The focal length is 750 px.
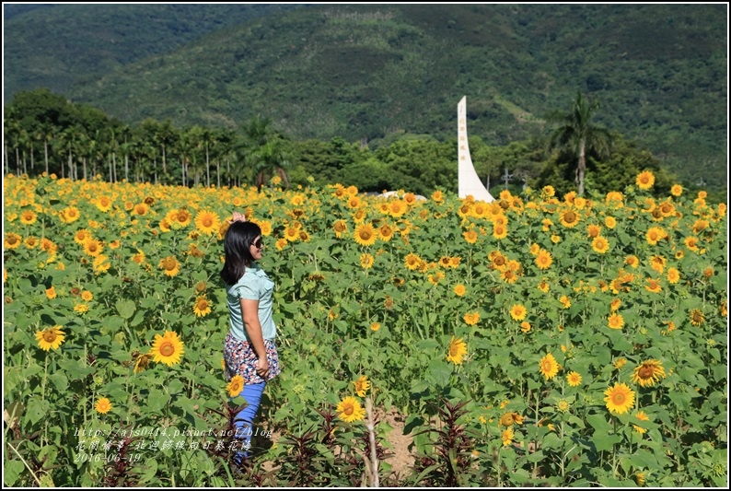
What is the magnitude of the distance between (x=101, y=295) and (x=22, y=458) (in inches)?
78.2

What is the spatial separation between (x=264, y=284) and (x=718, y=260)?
4.66 m

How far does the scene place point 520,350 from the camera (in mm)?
4043

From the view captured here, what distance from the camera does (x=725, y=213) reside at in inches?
316

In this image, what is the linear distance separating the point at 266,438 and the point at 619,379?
6.43 feet

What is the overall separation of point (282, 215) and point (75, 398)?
3021 mm

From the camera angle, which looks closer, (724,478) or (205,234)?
(724,478)

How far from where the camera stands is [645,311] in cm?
483

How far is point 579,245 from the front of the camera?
6.48 metres

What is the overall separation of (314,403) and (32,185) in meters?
10.6

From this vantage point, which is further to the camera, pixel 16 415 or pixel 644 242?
pixel 644 242

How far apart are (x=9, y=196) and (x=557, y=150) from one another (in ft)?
132

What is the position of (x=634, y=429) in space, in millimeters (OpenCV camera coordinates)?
(1163, 795, 3244)

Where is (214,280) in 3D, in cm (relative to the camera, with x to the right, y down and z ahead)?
(-106, 24, 524)

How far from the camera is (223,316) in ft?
16.2

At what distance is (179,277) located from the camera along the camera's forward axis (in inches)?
203

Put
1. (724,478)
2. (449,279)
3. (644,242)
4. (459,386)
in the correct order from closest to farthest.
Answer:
(724,478) < (459,386) < (449,279) < (644,242)

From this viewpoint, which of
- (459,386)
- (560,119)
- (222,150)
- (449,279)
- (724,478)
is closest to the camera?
(724,478)

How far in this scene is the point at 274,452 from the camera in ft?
11.5

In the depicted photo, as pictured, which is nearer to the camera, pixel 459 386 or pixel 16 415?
pixel 16 415

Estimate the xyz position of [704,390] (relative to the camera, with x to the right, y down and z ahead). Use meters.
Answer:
(1.92, 0.82, 4.25)

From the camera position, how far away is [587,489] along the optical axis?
280 centimetres

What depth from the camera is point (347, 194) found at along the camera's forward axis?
727 centimetres
